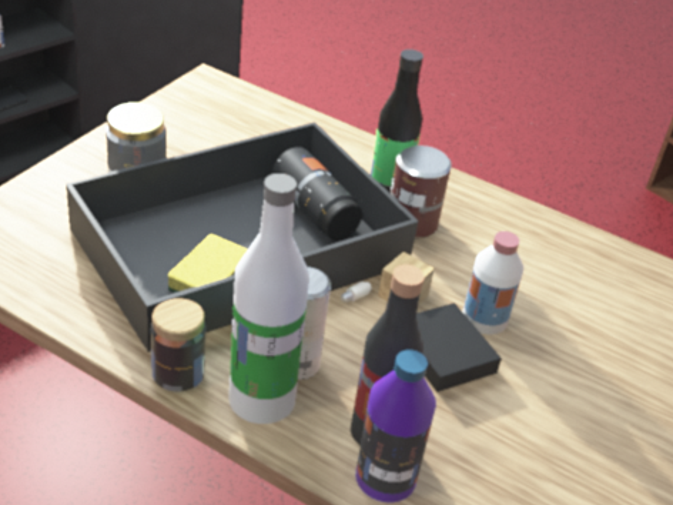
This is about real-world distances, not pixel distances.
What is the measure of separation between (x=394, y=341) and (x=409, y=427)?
8.7 centimetres

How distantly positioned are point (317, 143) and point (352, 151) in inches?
3.97

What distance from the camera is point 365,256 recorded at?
50.37 inches

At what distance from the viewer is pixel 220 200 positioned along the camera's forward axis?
1.405 meters

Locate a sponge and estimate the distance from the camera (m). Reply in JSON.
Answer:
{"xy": [206, 264], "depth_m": 1.253}

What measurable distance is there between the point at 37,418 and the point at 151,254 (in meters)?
0.821

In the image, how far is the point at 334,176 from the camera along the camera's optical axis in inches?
56.67

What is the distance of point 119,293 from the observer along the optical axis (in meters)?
1.202

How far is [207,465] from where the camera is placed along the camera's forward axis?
1919 millimetres

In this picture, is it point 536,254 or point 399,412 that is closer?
point 399,412

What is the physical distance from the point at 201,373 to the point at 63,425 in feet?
3.096

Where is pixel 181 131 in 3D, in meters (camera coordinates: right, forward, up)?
(-0.239, 1.536, 0.186)

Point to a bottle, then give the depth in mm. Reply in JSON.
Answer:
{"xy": [398, 119], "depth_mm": 1345}

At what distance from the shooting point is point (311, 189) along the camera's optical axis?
1.354 metres

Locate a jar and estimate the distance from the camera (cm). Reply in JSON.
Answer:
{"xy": [178, 345], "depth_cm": 107.1}

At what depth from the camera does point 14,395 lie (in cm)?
200.0

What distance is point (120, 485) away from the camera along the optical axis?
6.099 ft

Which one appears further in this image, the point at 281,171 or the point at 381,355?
the point at 281,171

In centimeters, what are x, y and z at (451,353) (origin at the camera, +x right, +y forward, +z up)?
(13.5, 118.1, -11.9)
